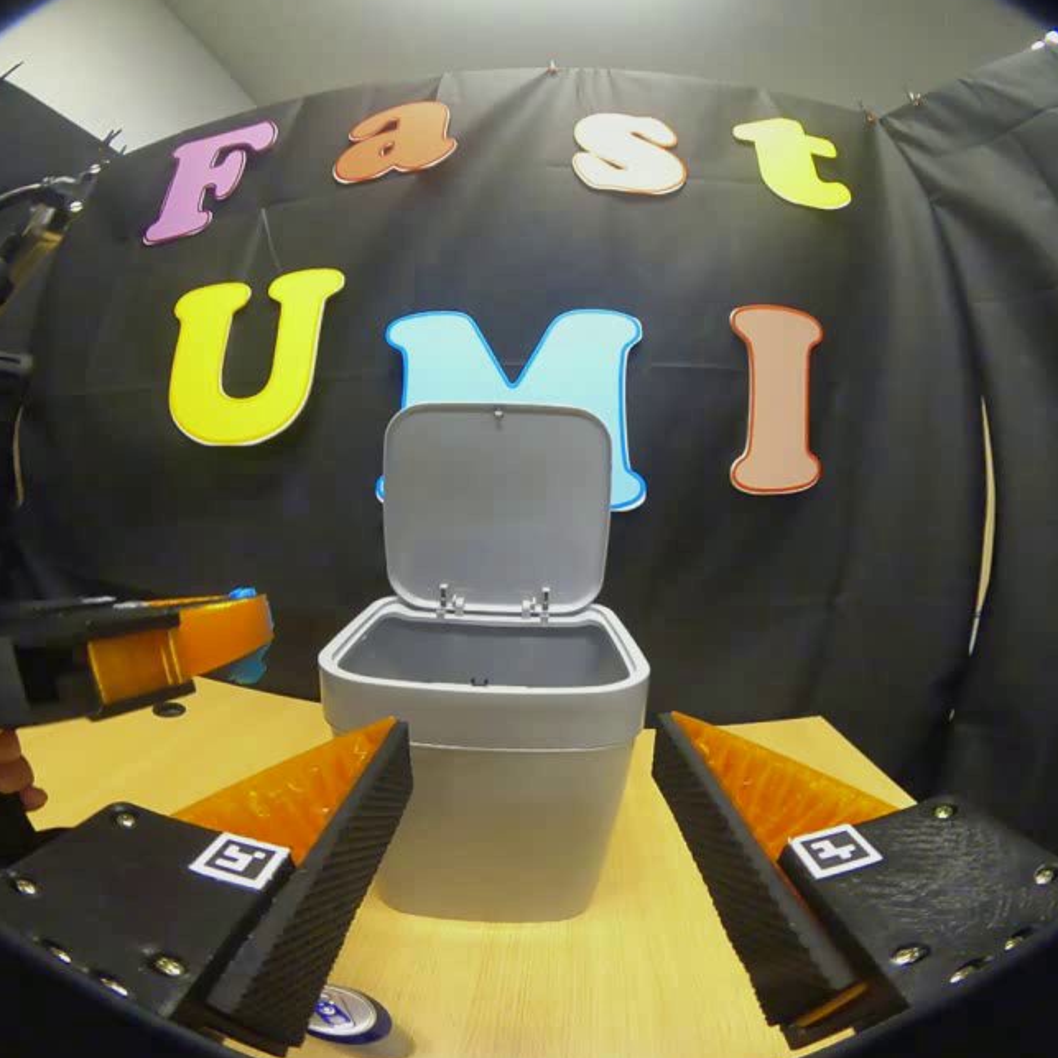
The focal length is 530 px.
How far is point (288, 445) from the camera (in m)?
0.67
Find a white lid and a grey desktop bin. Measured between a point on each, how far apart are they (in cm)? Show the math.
White lid: at (494, 468), depth ≈ 42.1 cm
Grey desktop bin: at (487, 657), depth ≈ 44.6 cm
Gap across the image ≈ 18.6 cm
Depth gap = 44.6 - 42.1 = 2.5 cm
Distance = √(gap across the image² + depth gap²) = √(18.6² + 2.5²) = 18.8 cm
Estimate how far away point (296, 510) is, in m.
0.68
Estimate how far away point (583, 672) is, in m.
0.44
